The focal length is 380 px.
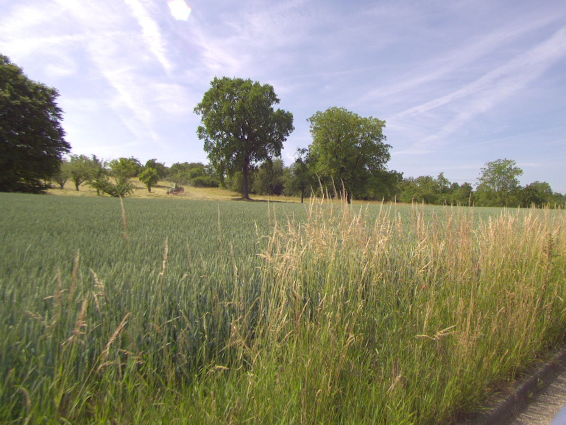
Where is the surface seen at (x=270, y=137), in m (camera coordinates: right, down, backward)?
(-2.00, -11.75, -61.26)

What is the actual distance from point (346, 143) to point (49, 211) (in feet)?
164

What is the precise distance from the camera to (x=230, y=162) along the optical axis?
6179cm

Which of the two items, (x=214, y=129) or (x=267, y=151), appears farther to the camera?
(x=267, y=151)

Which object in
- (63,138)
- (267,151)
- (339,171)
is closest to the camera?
(63,138)

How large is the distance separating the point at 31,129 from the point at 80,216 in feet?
104

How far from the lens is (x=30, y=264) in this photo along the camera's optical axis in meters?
3.37

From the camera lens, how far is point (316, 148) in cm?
5851

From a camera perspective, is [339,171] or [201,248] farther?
[339,171]

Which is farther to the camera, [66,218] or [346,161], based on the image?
[346,161]

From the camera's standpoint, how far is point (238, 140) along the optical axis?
58.1m

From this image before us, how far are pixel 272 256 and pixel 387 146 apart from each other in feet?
185

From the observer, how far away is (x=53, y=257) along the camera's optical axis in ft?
12.4

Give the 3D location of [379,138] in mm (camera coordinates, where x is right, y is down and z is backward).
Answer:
(14631, -10714, -56293)

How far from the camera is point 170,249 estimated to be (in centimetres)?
449

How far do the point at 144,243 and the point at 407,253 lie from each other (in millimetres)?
3650

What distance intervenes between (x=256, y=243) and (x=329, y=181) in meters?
50.5

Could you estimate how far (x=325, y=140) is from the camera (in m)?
56.7

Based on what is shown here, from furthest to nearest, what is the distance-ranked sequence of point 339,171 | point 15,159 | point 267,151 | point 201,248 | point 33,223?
1. point 267,151
2. point 339,171
3. point 15,159
4. point 33,223
5. point 201,248

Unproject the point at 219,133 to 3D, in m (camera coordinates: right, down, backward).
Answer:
(-11.50, -13.70, -67.72)

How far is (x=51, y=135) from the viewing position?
1378 inches

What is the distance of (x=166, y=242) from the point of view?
5.30 meters

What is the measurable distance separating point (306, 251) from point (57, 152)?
37.6 m
